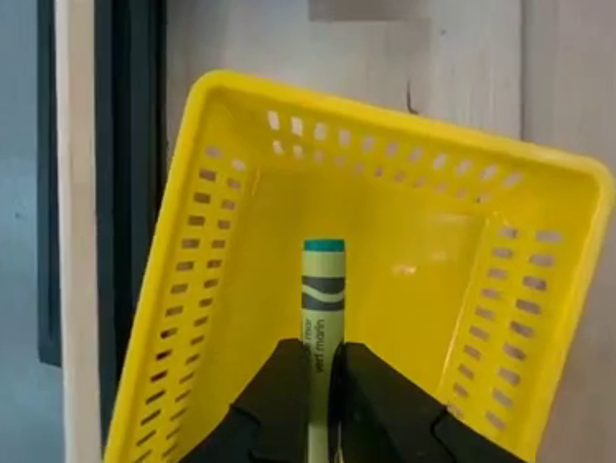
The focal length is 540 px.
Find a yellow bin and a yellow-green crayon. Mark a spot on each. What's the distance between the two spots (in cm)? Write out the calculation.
Yellow bin: pixel (466, 211), depth: about 18.6 cm
Yellow-green crayon: pixel (325, 251), depth: about 9.8 cm
Gap across the image: about 6.0 cm
Depth gap = 18.6 - 9.8 = 8.8 cm
Total distance = sqrt(gap across the image^2 + depth gap^2) = sqrt(6.0^2 + 8.8^2) = 10.7 cm
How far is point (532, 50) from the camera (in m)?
0.186
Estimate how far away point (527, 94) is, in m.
0.187
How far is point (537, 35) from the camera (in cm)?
18.6
